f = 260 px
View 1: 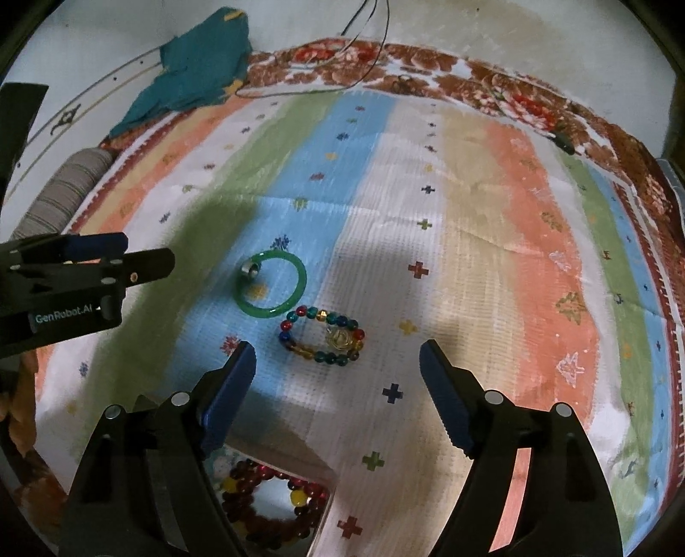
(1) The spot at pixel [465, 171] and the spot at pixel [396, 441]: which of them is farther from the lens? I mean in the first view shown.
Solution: Looks like the spot at pixel [465, 171].
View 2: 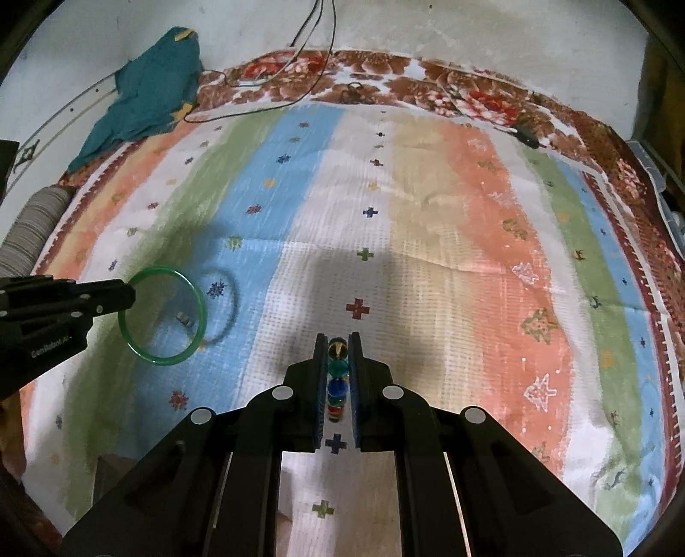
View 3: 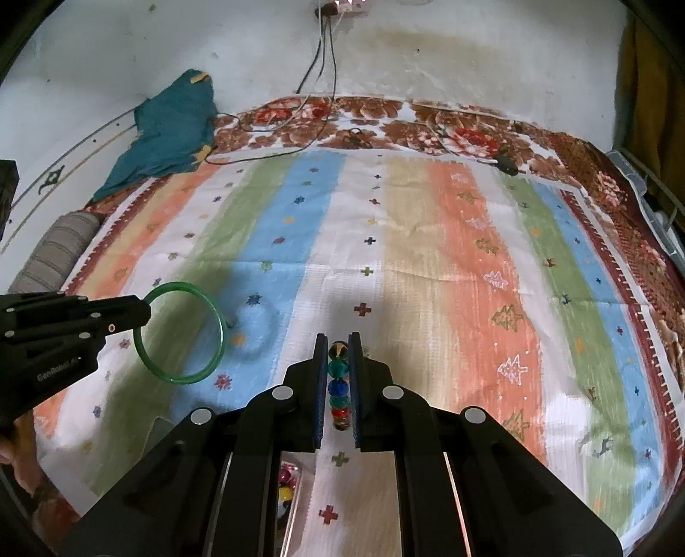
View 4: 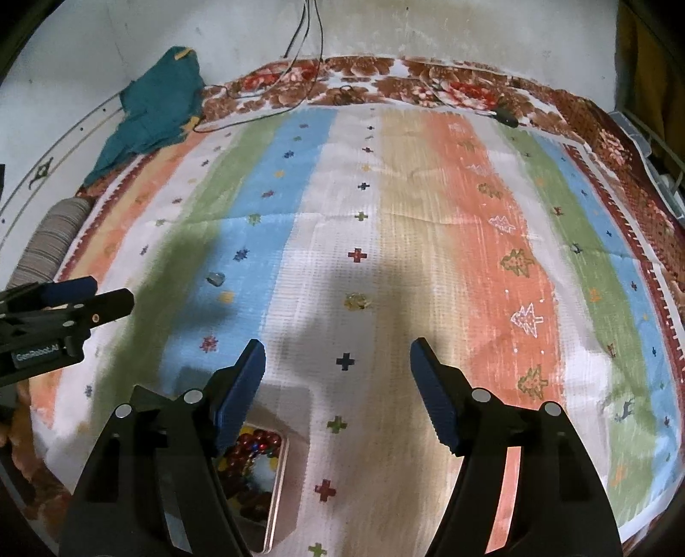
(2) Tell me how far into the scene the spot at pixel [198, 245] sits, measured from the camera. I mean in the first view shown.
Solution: 269 millimetres from the camera.
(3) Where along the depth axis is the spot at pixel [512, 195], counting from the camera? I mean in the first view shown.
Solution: The spot at pixel [512, 195] sits about 297 millimetres away.
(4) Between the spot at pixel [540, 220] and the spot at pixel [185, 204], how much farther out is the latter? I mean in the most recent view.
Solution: That's about 84 millimetres.
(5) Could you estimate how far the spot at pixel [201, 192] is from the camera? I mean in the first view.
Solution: 320 millimetres.
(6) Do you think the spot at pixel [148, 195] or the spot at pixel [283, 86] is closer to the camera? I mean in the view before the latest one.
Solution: Closer: the spot at pixel [148, 195]
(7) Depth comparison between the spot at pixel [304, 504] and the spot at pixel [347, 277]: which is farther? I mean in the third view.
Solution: That would be the spot at pixel [347, 277].
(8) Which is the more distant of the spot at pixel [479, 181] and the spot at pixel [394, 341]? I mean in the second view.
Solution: The spot at pixel [479, 181] is further.
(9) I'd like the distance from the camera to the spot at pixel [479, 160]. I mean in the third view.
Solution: The depth is 579 millimetres.
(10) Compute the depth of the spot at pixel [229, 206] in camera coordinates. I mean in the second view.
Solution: About 308 millimetres.
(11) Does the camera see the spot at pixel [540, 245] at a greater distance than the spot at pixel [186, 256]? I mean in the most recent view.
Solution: no
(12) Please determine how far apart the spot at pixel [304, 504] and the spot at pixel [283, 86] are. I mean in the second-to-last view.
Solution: It comes to 1094 millimetres.
